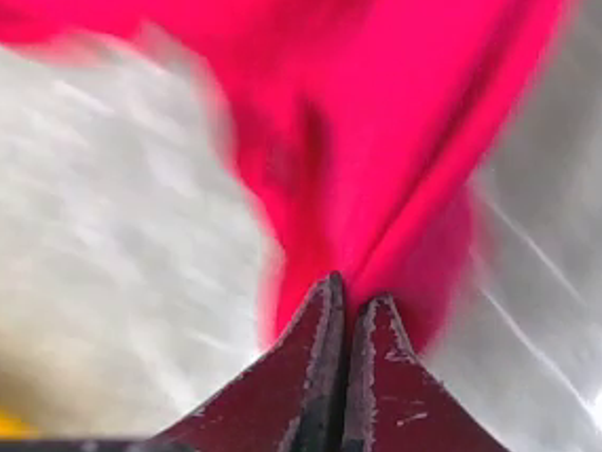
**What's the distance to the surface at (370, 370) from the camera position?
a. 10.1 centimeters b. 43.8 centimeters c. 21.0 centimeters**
a

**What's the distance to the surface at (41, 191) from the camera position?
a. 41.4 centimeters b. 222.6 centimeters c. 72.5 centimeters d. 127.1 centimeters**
a

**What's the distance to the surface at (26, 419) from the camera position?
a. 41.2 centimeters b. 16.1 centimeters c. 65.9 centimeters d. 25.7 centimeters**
a

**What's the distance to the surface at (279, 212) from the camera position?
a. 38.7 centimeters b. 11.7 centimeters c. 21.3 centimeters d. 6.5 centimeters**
a

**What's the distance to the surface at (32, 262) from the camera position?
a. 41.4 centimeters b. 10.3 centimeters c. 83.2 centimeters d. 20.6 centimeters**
a

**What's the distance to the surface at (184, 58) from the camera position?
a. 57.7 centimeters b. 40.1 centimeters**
b

